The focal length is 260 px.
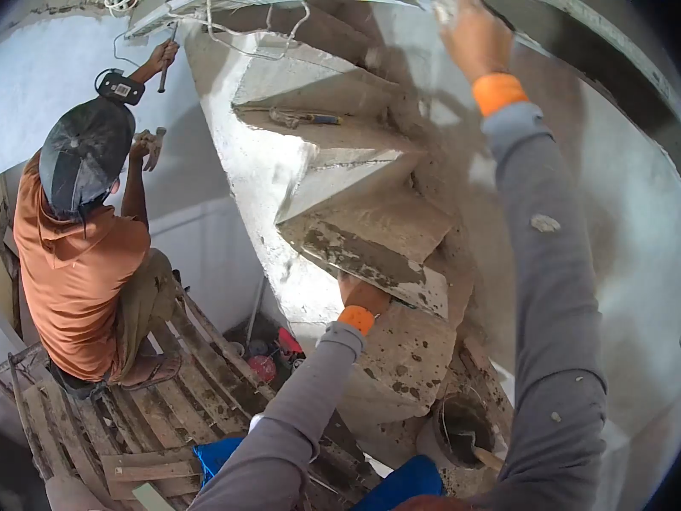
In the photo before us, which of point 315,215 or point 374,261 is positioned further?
point 315,215

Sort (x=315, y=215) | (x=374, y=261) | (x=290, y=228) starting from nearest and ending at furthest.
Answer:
1. (x=374, y=261)
2. (x=290, y=228)
3. (x=315, y=215)

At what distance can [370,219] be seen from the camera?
30.47 inches

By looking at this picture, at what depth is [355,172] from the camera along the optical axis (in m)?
0.633

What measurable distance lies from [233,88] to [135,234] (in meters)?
0.388

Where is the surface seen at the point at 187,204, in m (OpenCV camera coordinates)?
(-0.998, -0.345, 1.489)

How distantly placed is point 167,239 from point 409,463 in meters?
1.931

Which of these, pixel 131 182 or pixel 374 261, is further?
pixel 131 182

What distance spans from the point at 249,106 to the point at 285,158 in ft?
0.690

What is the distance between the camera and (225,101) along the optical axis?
0.493 metres

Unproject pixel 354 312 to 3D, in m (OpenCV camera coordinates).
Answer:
(0.024, 0.096, 0.434)

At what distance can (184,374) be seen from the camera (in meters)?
0.726

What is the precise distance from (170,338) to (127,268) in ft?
1.671

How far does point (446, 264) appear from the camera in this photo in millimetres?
1109

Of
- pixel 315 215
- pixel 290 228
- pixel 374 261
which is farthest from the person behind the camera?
pixel 315 215

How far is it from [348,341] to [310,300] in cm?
19.5

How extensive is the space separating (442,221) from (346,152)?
642mm

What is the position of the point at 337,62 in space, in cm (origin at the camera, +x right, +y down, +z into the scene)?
(0.0, -54.2, 58.7)

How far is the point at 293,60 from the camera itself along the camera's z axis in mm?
495

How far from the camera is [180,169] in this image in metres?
1.302

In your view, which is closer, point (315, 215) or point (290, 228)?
point (290, 228)

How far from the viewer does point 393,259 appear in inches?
19.36

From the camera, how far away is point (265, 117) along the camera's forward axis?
55.9 cm
